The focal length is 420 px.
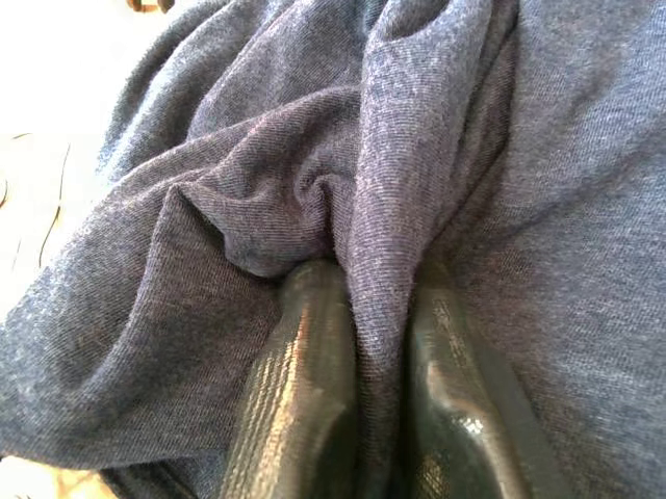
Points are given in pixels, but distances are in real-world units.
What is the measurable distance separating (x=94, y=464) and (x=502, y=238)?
0.287 feet

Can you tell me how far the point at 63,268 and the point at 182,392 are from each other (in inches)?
1.24

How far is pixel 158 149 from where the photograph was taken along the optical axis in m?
0.113

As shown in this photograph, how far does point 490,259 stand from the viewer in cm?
9.2

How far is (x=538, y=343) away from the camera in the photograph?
0.081 metres

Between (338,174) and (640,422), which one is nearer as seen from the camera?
(640,422)

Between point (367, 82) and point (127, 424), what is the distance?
0.243ft

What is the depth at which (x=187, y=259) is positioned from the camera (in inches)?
3.11

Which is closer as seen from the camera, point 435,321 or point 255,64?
point 435,321

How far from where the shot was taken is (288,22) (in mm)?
107

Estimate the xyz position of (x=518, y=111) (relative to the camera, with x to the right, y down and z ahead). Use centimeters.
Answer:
(4.0, -2.9, 9.1)

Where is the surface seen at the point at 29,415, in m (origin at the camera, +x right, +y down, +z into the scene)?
(-0.049, 0.027, 0.068)

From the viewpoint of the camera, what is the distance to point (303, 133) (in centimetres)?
9.3

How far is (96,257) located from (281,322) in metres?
0.039

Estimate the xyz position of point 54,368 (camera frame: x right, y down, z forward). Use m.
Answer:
(-0.046, 0.021, 0.070)

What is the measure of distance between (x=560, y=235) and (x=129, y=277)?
0.281ft

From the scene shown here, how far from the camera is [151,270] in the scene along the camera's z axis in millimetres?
74

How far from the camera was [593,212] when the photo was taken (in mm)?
85

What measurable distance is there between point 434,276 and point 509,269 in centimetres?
2.5

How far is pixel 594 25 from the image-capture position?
0.296 ft

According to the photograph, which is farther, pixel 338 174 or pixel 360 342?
pixel 338 174
